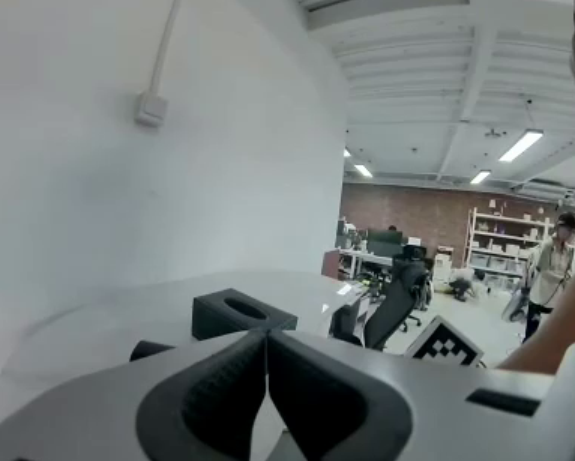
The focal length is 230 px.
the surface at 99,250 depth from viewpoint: 0.51 m
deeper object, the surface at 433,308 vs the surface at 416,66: the surface at 433,308
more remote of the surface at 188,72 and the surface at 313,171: the surface at 313,171
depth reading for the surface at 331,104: 1.80 m
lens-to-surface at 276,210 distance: 1.28 m
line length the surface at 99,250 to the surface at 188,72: 0.67 m
